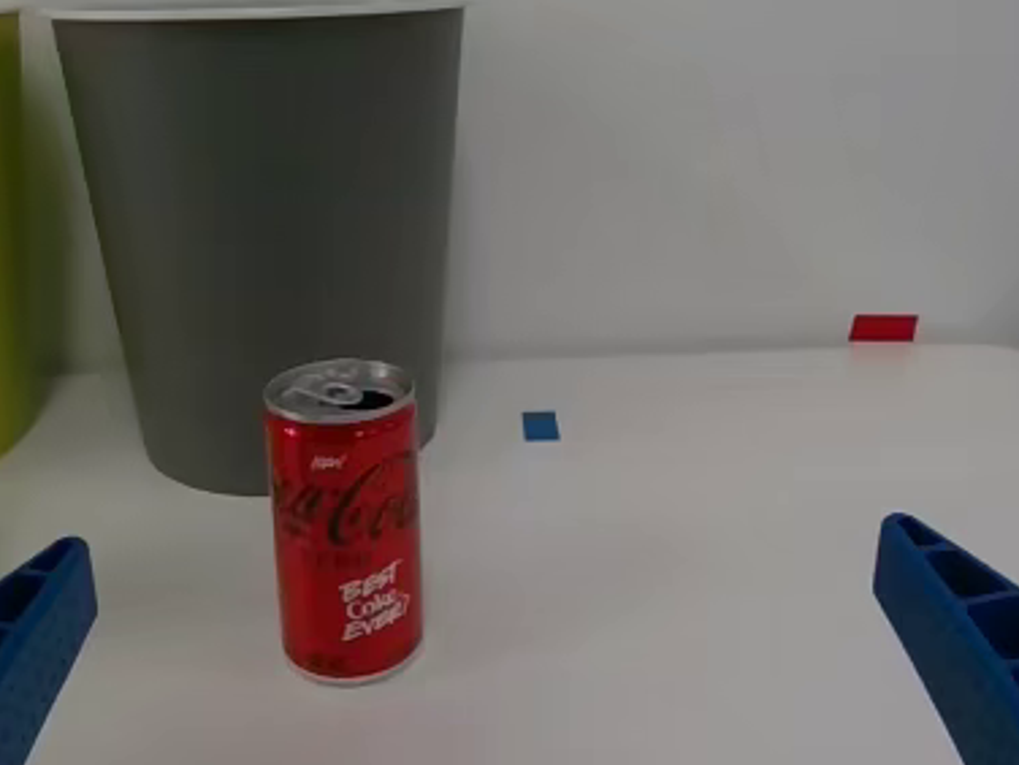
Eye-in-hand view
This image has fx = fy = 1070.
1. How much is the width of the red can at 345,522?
50mm
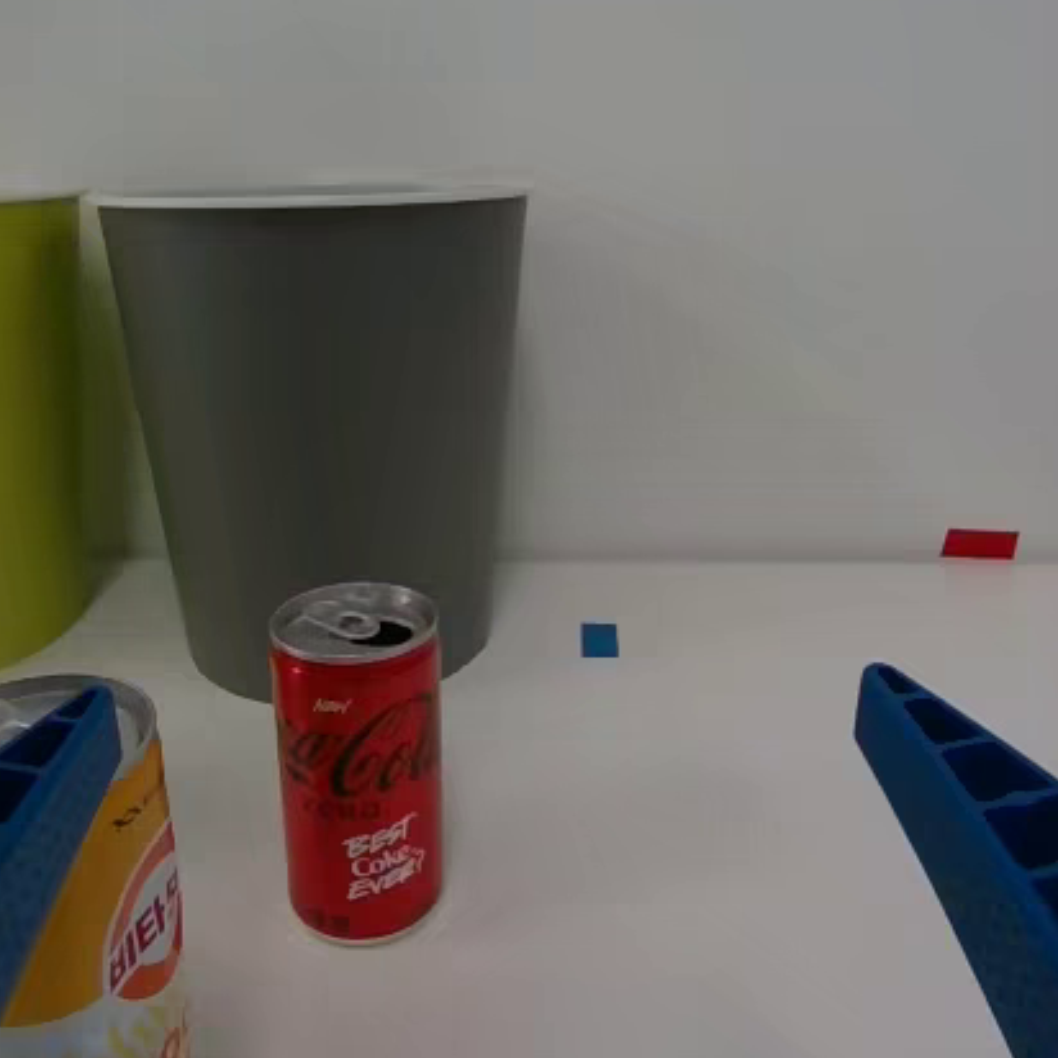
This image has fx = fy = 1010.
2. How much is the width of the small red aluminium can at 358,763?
51mm
